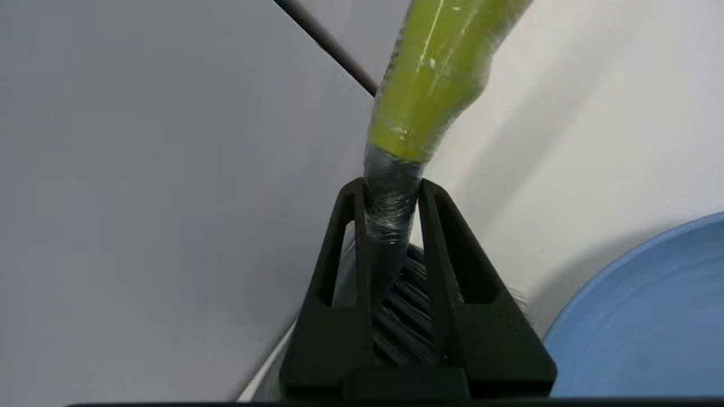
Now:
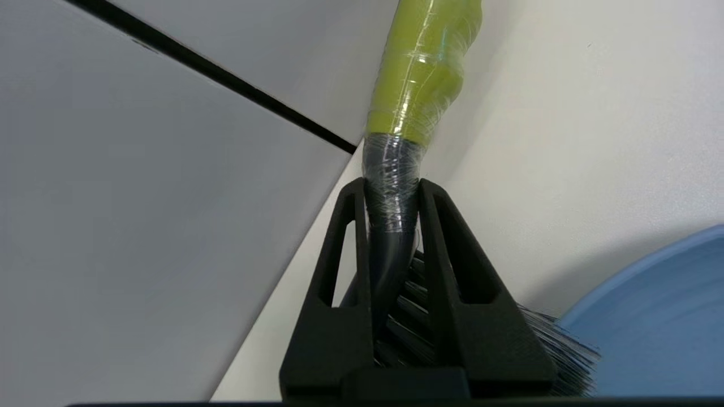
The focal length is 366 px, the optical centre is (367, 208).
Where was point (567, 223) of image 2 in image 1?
[605, 211]
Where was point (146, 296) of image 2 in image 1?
[256, 239]
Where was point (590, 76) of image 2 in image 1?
[634, 94]
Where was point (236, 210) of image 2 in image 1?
[332, 177]
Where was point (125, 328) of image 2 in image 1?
[235, 263]
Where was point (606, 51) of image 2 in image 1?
[650, 75]
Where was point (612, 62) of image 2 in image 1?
[655, 85]
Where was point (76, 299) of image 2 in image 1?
[214, 231]
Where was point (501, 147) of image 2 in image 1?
[553, 147]
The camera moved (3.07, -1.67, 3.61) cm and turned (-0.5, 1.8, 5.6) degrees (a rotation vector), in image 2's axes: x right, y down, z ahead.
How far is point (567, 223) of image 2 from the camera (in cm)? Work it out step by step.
In image 1: (605, 211)
Lens distortion: small
Without the rotation = (605, 211) rotated by (0.5, -1.8, -5.6) degrees = (588, 186)
Shift in y = 186 − 223 = -37 px
Pixels from centre = 186 − 208 = -22 px
Depth = (focal length × move down − pixels from centre × move ahead) ÷ shift = (366 × (-1.67) − (-22) × 3.61) ÷ (-37) = (-611.22 − (-79.42)) ÷ (-37) = -531.8 ÷ (-37) = 14.4 cm
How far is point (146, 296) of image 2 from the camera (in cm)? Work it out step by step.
In image 1: (256, 239)
Lens distortion: small
Without the rotation = (256, 239) rotated by (0.5, -1.8, -5.6) degrees = (247, 247)
Shift in x = 247 − 146 = 101 px
Pixels from centre = 247 − 367 = -120 px
Depth = (focal length × move right − pixels from centre × move ahead) ÷ shift = (366 × 3.07 − (-120) × 3.61) ÷ 101 = (1123.62 − (-433.2)) ÷ 101 = 1556.82 ÷ 101 = 15.4 cm
